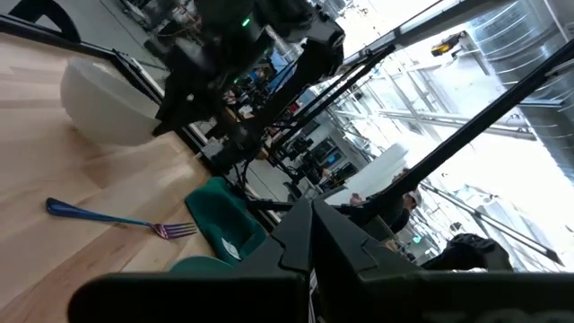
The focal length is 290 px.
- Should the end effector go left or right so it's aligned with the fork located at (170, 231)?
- left
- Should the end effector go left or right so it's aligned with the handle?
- left
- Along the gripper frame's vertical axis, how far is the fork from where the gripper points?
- down: 0.189 m
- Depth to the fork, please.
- approx. 0.435 m
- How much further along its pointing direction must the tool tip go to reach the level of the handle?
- approx. 0.167 m
